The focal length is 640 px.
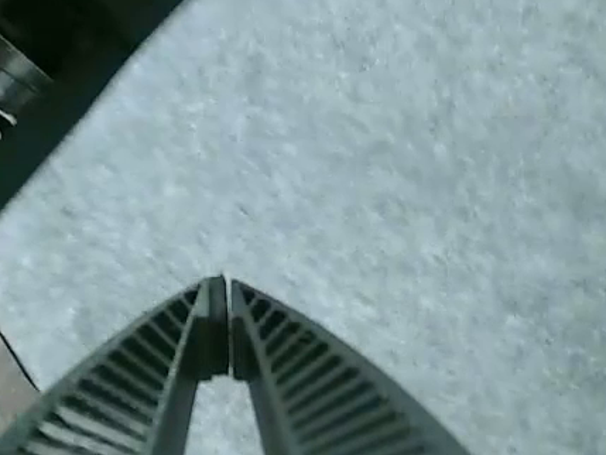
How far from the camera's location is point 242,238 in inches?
14.13

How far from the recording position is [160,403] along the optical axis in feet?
0.31

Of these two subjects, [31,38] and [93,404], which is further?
[31,38]

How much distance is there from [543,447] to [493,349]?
1.65 inches

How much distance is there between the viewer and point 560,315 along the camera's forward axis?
28.4cm

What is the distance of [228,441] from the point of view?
316mm

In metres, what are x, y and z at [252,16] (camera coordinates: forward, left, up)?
(0.424, 0.034, 0.143)

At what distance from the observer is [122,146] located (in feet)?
1.39

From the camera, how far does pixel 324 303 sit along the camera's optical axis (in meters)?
0.33

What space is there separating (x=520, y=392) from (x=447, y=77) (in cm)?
16.7

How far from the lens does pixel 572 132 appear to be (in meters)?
0.31

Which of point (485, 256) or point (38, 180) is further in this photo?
point (38, 180)

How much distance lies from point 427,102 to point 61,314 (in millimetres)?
249

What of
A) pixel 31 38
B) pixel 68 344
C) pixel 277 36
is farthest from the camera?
pixel 31 38

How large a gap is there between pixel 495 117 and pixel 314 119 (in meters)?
0.10

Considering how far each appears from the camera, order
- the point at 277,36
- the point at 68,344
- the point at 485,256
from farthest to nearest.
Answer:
the point at 277,36 > the point at 68,344 > the point at 485,256

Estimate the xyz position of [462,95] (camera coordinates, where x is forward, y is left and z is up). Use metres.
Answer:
(0.342, -0.085, 0.070)

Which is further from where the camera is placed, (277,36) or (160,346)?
(277,36)

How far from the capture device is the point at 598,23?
33.0 centimetres

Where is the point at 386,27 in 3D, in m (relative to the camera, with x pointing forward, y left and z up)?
(0.379, -0.050, 0.119)

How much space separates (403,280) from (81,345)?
0.19 meters

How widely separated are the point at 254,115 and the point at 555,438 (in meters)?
0.24

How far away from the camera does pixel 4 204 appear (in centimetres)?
84.2
